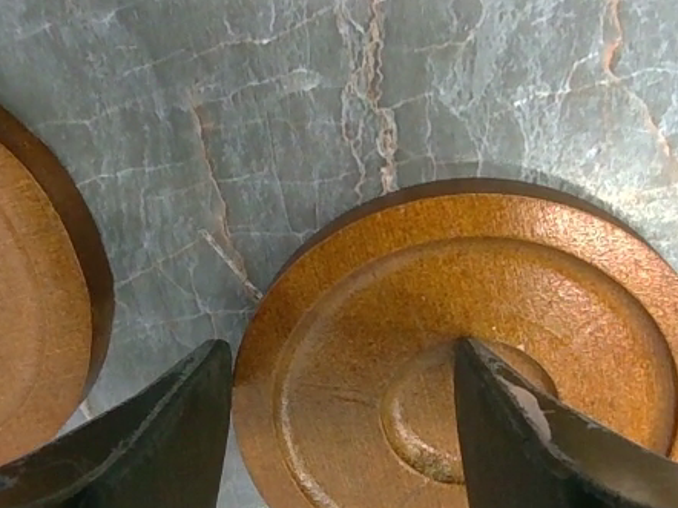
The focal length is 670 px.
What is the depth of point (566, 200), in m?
0.135
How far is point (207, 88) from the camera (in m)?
0.137
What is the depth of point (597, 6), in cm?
12.5
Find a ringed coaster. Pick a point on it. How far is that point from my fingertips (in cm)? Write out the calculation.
Where the fingertips would meet: pixel (342, 343), depth ≈ 14.9 cm
Ringed coaster: pixel (482, 258), depth ≈ 13.8 cm
Forward = object depth - fingertip depth = 13.8 - 14.9 = -1.1 cm
Right of the fingertips ≈ 2.9 cm
Down from the fingertips ≈ -1.9 cm
Straight-line distance = √(forward² + right² + down²) = √((-1.1)² + 2.9² + (-1.9)²) = 3.6 cm
